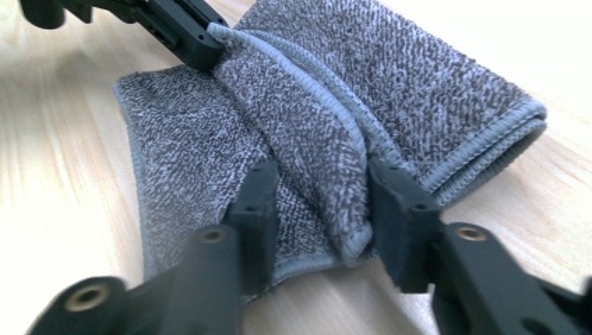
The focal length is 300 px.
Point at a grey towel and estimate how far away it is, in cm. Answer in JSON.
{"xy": [335, 88], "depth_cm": 11.1}
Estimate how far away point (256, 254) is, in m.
0.07
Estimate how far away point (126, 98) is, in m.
0.16
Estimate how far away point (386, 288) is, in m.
0.10
